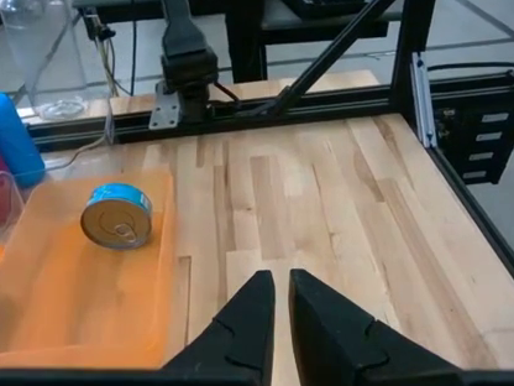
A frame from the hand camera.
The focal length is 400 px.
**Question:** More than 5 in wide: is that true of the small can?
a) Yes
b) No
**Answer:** b) No

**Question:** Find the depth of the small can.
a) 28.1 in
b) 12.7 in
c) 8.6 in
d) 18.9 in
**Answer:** d) 18.9 in

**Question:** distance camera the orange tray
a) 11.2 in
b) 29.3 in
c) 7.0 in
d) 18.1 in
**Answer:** d) 18.1 in

